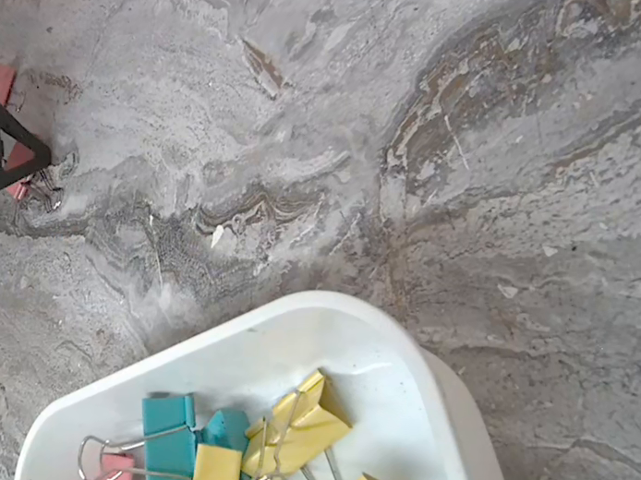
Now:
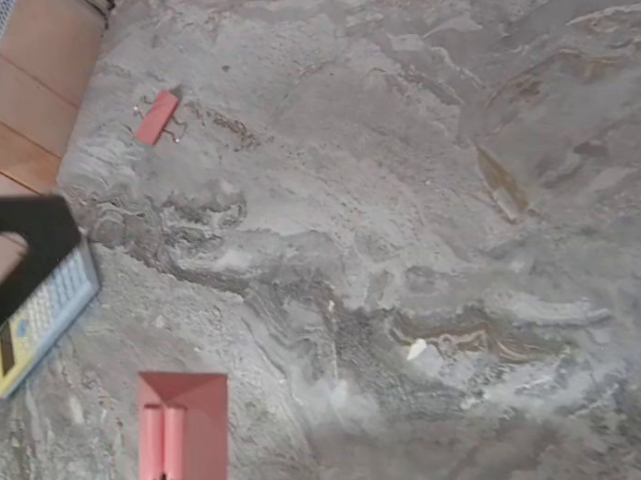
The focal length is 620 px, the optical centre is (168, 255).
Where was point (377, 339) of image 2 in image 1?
[187, 237]
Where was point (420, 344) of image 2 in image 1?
[219, 230]
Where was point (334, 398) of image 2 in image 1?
[162, 301]
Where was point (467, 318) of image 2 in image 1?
[250, 194]
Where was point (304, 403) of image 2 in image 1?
[140, 315]
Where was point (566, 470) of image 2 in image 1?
hidden
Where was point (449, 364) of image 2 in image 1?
[241, 240]
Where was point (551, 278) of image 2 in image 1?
[306, 138]
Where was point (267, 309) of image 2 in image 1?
[104, 241]
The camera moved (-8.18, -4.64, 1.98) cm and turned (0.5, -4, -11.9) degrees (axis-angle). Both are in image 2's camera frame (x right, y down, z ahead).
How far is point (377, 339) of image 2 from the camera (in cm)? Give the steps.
In image 1: (187, 237)
Lens distortion: small
Without the rotation = (187, 237) rotated by (-0.5, 4, 11.9) degrees = (233, 251)
Shift in x = 233 - 377 = -144 px
Pixels from centre = 233 - 168 = 65 px
Depth = (focal length × move right - pixels from centre × move ahead) / shift = (620 × (-8.18) - 65 × 1.98) / (-144) = (-5071.6 - 128.7) / (-144) = -5200.3 / (-144) = 36.1 cm
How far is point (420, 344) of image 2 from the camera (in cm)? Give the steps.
In image 1: (219, 230)
Lens distortion: small
Without the rotation = (219, 230) rotated by (-0.5, 4, 11.9) degrees = (266, 251)
Shift in x = 266 - 420 = -154 px
Pixels from centre = 266 - 168 = 98 px
Depth = (focal length × move right - pixels from centre × move ahead) / shift = (620 × (-8.18) - 98 × 1.98) / (-154) = (-5071.6 - 194.04) / (-154) = -5265.64 / (-154) = 34.2 cm
